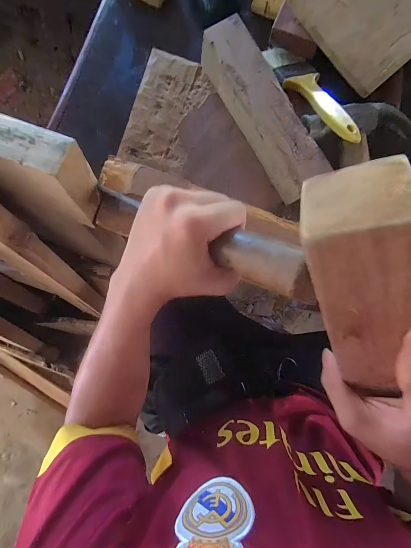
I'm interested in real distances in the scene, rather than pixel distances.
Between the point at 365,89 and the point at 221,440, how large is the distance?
412 millimetres

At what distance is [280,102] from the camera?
0.878ft

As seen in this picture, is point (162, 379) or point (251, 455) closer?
point (251, 455)

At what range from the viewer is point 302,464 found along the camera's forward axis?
280 mm

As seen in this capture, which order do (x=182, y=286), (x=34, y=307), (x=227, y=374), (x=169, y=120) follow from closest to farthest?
(x=182, y=286)
(x=169, y=120)
(x=227, y=374)
(x=34, y=307)

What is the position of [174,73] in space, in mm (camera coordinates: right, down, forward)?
(-36, -231, 306)

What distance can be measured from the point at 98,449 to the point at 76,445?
21 millimetres

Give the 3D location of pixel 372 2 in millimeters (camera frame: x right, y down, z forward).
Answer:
(181, -295, 288)

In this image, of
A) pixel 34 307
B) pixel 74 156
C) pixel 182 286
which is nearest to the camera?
pixel 182 286

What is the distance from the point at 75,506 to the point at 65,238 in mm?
323

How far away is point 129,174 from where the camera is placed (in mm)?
274

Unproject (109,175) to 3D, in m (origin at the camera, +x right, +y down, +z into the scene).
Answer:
(-0.099, -0.102, 0.275)

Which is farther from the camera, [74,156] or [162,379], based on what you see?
[162,379]

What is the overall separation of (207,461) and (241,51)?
0.412 metres

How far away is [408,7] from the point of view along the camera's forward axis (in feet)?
0.952

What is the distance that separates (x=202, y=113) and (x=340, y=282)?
267 millimetres

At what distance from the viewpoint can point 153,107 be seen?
30.2cm

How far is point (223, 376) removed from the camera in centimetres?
40.8

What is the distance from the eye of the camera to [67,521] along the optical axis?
19.9 centimetres

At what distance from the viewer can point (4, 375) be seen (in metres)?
0.918

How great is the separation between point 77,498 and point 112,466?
3.3 cm

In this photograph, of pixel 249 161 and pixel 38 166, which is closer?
pixel 38 166

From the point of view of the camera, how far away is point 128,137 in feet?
0.983
